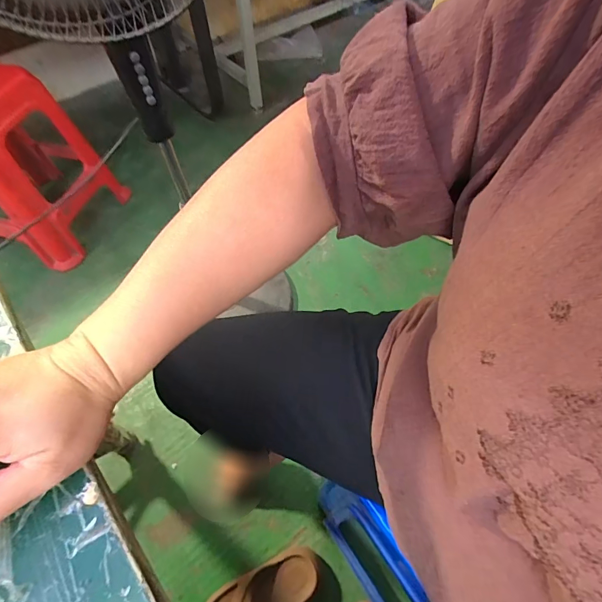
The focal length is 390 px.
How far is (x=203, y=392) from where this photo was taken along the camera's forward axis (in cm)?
46.2

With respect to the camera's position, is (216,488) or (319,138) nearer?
(319,138)

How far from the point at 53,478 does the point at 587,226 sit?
26.1 centimetres

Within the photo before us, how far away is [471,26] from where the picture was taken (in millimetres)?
186

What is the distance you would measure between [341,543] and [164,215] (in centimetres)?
110.9

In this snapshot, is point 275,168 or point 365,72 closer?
point 365,72

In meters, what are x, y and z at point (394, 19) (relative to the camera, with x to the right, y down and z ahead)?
(0.052, -0.158, 0.214)

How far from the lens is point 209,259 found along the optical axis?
0.801 feet

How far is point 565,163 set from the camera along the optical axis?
159 mm

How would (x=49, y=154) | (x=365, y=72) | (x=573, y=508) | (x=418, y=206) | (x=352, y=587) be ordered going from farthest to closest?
1. (x=49, y=154)
2. (x=352, y=587)
3. (x=418, y=206)
4. (x=365, y=72)
5. (x=573, y=508)

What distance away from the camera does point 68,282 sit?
1.22m

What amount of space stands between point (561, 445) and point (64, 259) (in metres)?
1.38

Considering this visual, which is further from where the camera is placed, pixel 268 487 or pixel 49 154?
pixel 49 154

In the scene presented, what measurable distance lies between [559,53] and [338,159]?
0.12 meters

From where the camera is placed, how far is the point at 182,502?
88.0cm

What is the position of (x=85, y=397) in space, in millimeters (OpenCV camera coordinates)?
(-118, 52, 214)

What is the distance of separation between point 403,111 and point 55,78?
1.98m

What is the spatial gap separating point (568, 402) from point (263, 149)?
8.31 inches

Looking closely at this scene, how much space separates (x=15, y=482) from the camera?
18.8cm

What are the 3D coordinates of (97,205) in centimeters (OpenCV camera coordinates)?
(-70.0, -33.1, 133.0)

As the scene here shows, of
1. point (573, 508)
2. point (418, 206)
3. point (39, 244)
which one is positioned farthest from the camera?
point (39, 244)

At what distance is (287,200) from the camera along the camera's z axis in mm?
251

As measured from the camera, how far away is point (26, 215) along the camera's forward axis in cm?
110.9
